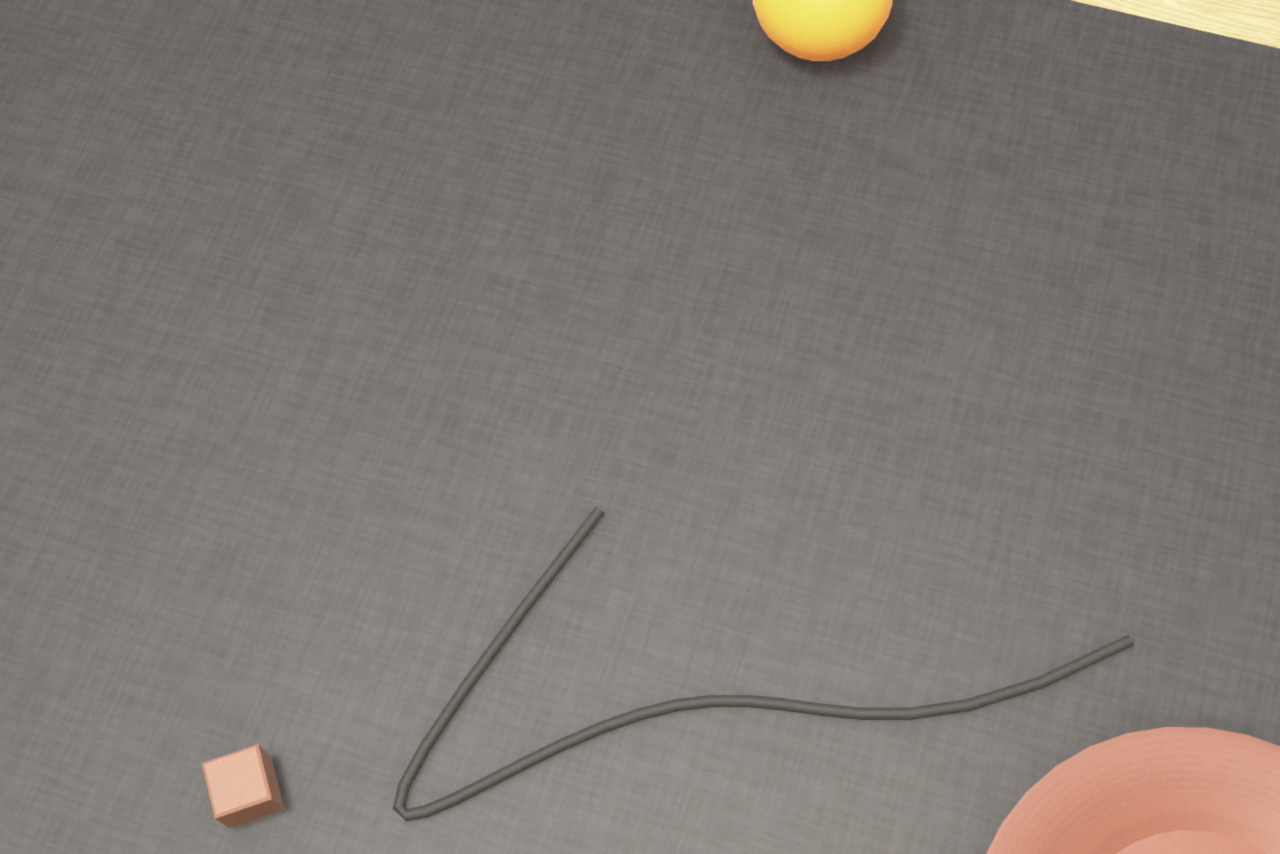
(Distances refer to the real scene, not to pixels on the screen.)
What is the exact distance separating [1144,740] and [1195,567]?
0.328ft

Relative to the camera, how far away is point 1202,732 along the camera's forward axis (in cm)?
79.4

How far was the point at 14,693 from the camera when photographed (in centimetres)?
84.0

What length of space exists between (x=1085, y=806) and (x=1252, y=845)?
0.08 meters

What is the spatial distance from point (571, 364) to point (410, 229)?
0.412 feet

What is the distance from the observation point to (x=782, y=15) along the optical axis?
92.4cm

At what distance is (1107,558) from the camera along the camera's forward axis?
2.774 feet

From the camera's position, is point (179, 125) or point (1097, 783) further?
point (179, 125)

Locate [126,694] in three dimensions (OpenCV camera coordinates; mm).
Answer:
(-257, 134, 837)

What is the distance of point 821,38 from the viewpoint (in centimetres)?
92.6

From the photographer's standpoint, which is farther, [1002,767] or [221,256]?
[221,256]

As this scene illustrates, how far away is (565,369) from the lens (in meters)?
0.90

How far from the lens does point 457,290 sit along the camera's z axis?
922mm

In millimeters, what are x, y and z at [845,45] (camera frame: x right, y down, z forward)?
(115, -213, 933)

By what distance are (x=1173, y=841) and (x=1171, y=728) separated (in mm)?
52

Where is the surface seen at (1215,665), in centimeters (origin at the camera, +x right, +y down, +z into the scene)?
(28.3, 11.7, 82.1)

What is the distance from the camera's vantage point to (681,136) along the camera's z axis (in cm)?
95.6

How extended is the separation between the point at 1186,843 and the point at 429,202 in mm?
520

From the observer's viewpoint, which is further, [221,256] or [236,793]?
[221,256]

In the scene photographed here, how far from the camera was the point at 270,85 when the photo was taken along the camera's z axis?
3.218 ft

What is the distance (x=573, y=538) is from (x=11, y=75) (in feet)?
1.48
